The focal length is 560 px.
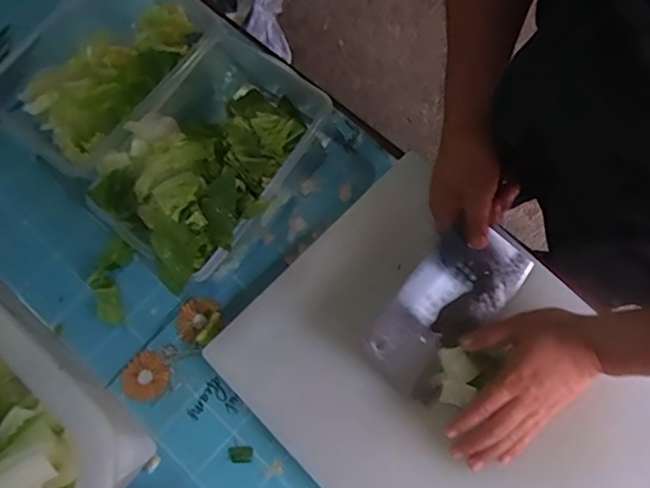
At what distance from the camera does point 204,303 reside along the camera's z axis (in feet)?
2.142

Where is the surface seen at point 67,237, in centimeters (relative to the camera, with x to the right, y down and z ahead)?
(-29.7, -0.8, 71.4)

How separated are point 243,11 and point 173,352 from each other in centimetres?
89.3

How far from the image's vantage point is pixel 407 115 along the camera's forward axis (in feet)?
5.013

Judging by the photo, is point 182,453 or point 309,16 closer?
point 182,453

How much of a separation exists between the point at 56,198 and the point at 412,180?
1.436ft

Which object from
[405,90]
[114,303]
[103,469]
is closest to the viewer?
[103,469]

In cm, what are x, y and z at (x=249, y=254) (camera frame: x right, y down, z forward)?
(-8.1, 1.1, 64.9)

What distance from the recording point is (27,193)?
29.60 inches

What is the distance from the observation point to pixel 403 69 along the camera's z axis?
1569 millimetres

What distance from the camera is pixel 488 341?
1.720 ft

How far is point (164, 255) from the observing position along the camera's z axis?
22.86 inches

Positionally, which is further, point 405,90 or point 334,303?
point 405,90

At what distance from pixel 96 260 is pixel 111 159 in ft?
0.452

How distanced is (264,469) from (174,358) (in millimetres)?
158

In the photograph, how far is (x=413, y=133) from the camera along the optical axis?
1.509 metres

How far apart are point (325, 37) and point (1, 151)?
3.422ft

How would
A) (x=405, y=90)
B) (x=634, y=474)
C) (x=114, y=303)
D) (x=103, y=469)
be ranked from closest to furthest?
(x=103, y=469) → (x=634, y=474) → (x=114, y=303) → (x=405, y=90)

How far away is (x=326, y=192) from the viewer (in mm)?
657

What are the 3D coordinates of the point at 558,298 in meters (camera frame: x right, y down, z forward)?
(0.251, 0.058, 0.564)

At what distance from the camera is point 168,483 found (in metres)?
0.609

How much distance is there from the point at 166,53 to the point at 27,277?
0.307 metres

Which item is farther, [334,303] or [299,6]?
[299,6]
